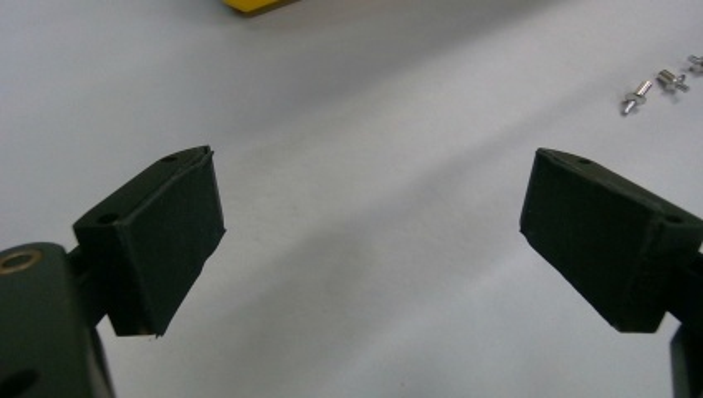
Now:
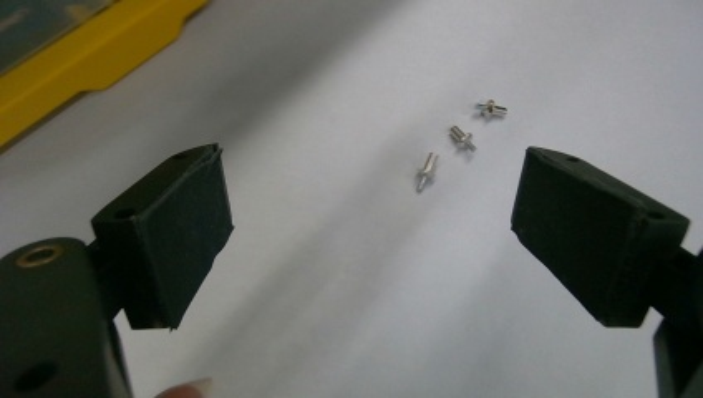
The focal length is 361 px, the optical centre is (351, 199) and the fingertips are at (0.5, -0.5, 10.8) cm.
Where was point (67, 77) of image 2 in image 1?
out of view
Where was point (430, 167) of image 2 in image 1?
[643, 92]
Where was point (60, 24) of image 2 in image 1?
out of view
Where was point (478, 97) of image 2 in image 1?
[689, 53]
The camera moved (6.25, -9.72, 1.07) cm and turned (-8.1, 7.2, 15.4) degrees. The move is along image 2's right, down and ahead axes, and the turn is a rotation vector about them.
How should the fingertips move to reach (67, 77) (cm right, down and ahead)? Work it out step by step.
Same point in image 1: out of view, so can't triangulate
Depth ≈ 16.9 cm
Right of the camera ≈ -13.5 cm
Down from the camera ≈ -5.8 cm
From the fingertips = (right, down, depth) - fingertips = (-13.5, -5.8, 16.9) - (0.5, -0.5, 10.8) = (-14.0, -5.3, 6.1) cm
Between the fingers? no
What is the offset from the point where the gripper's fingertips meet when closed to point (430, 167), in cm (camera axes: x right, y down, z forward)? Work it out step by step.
Same point in image 1: (643, 92)
Lens distortion: small
Corrected for the turn = (643, 92) rotated by (8.1, -7.2, -15.4) degrees = (548, -22)
Shift in y = -22 - 167 = -189 px
Pixels from centre = -22 - 199 = -221 px
Depth = (focal length · move down - pixels from centre · move ahead) / shift = (361 · (-9.72) - (-221) · 1.07) / (-189) = (-3508.92 - (-236.47)) / (-189) = -3272.45 / (-189) = 17.3 cm
Right of the camera = (x - centre x) · depth / focal length = (430 - 351) · 17.3 / 361 = 3.8 cm
Down from the camera = (y - centre y) · depth / focal length = (167 - 199) · 17.3 / 361 = -1.5 cm
From the fingertips = (right, down, depth) - fingertips = (3.8, -1.5, 17.3) - (0.5, -0.5, 10.8) = (3.3, -1.0, 6.5) cm
Between the fingers? no
